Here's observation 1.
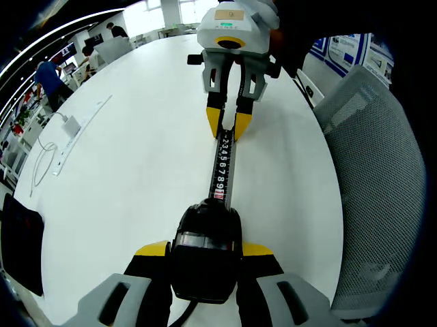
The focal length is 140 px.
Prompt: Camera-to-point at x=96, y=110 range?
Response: 31.6 cm

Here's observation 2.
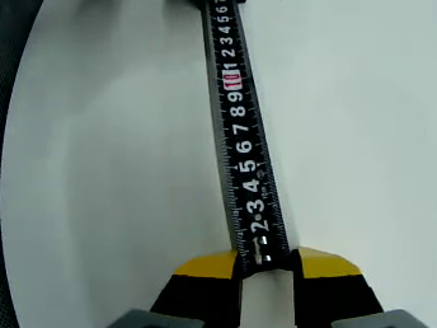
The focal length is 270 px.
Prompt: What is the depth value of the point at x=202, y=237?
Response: 13.9 cm

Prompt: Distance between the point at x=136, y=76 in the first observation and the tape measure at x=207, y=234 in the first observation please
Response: 58.6 cm

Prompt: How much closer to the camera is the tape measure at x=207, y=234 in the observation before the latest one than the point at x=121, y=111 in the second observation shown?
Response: 8.1 cm

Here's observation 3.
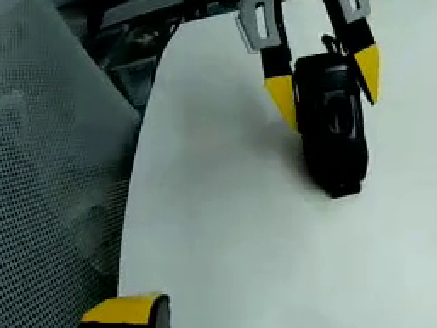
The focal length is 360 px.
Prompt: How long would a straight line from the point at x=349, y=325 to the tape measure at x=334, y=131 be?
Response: 13.0 cm

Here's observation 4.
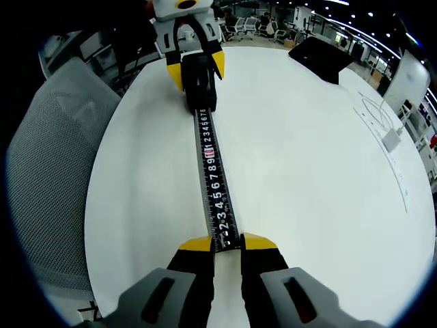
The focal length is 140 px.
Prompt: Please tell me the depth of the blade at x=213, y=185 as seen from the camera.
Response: 14.2 cm

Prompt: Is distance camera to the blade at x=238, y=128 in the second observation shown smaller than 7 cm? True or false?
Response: False

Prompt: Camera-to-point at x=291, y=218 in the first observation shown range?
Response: 15.8 cm

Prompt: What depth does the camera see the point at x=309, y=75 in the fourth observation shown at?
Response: 31.1 cm

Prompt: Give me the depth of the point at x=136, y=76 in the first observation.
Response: 40.6 cm

